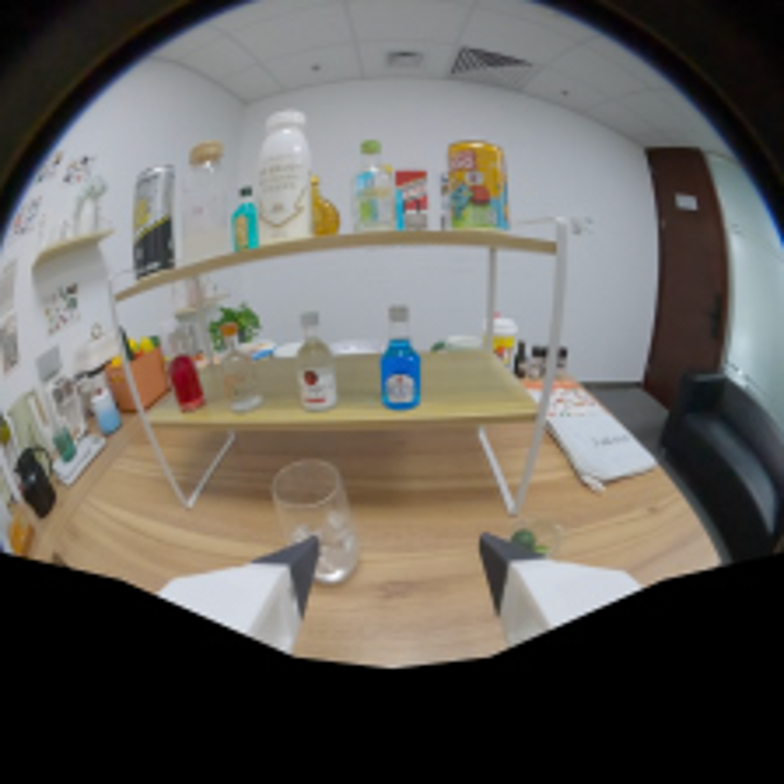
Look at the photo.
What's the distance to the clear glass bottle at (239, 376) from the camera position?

About 29.0 cm

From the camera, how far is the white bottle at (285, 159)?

About 19.4 cm

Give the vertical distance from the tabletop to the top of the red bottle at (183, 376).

About 24.7 cm

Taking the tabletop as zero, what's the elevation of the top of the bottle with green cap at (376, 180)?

About 41.2 cm

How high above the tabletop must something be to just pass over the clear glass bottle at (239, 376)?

About 25.3 cm

